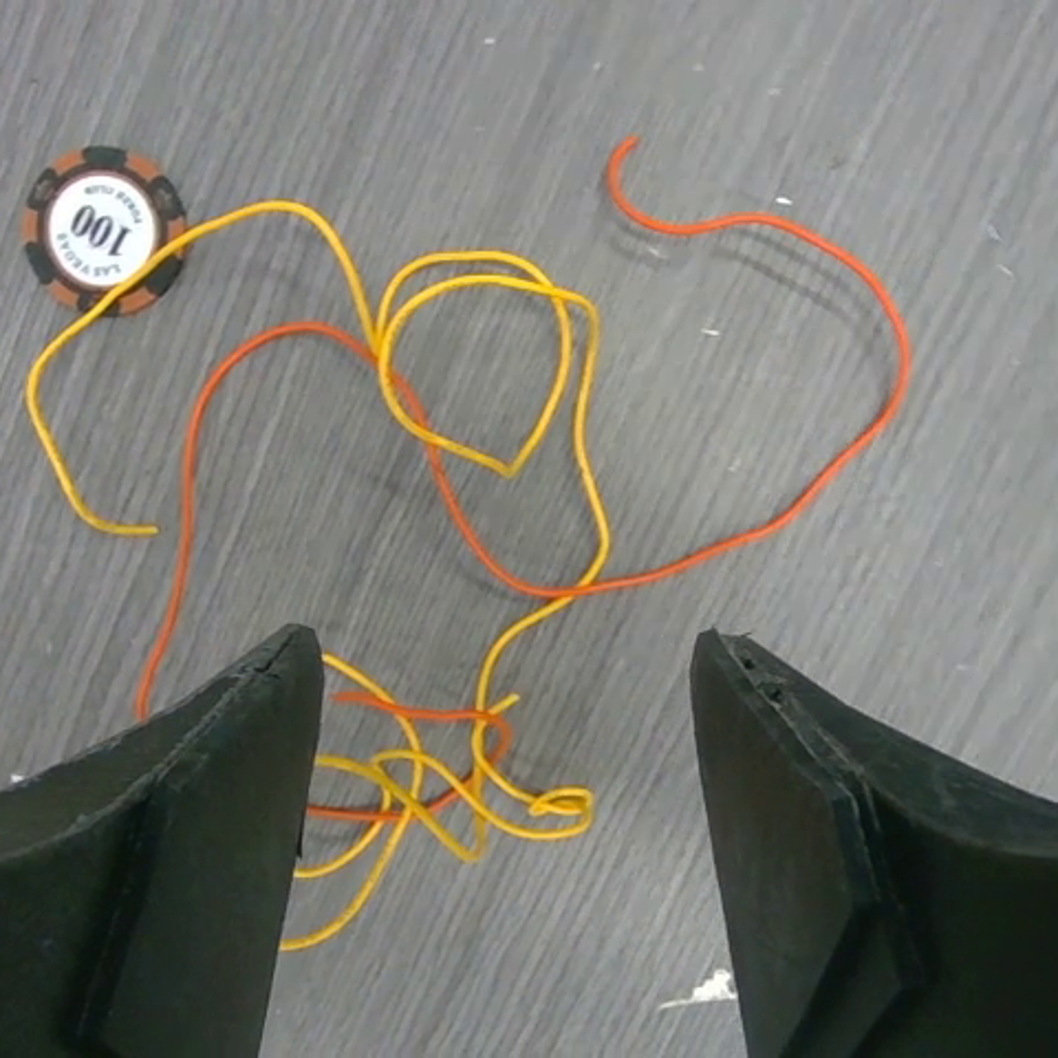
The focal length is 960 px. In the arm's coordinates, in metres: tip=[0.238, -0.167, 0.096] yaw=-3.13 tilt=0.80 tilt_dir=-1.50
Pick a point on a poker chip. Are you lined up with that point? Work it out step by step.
Poker chip: at (106, 214)
Going straight down, the gripper lands at: (544, 579)
Error right in the picture: about -0.105 m
Error up in the picture: about 0.088 m
Picture right, in the arm's axes = (cos(yaw), sin(yaw)) = (cos(-3.13), sin(-3.13)) = (-1.000, -0.012)
Picture up, in the arm's axes = (-sin(yaw), cos(yaw)) = (0.012, -1.000)
Move = error right * picture right + error up * picture up = -0.105 * (-1.000, -0.012) + 0.088 * (0.012, -1.000) = (0.106, -0.087) m
Target = tip + move = (0.238, -0.167) + (0.106, -0.087) = (0.344, -0.254) m
Distance to move = sqrt(0.106^2 + (-0.087)^2) = 0.137 m
Lined up (within 0.02 m)? 0.137 >= 0.02, so no
